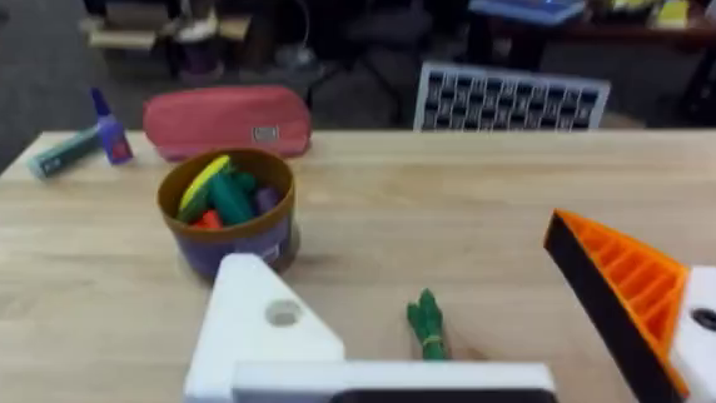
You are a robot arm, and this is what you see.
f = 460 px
Give an estimate of the distance between the green vegetable located at (x=426, y=324) and the bucket located at (x=229, y=212). Answer in centimetres. Number only. 22.4
Tell me which of the green vegetable located at (x=426, y=324) and point (x=49, y=26) sits nearer to the lens. green vegetable located at (x=426, y=324)
How much further away from here is point (x=64, y=138) than point (x=649, y=204) (centimetres)? Number only. 13.3
For this image, determine the depth of the bucket located at (x=229, y=212). Answer in centimetres. Number only. 46.3
